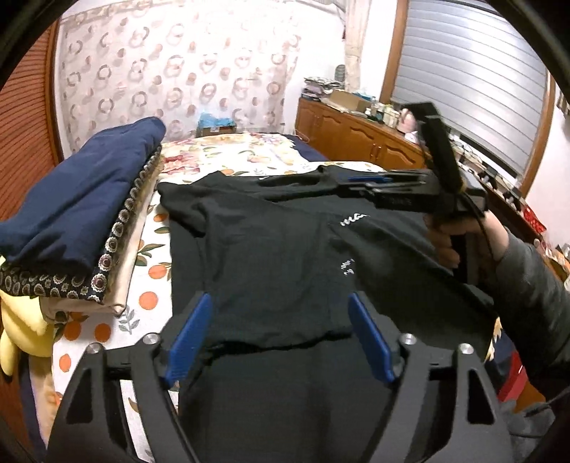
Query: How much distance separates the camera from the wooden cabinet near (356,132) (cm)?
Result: 145.6 cm
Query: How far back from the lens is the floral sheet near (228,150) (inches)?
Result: 42.9 in
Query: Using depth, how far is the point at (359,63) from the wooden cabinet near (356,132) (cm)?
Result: 89.8 cm
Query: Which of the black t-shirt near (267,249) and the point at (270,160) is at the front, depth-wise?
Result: The black t-shirt near (267,249)
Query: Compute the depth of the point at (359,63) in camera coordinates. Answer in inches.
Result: 59.1 in
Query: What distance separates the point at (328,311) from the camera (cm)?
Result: 18.9 cm
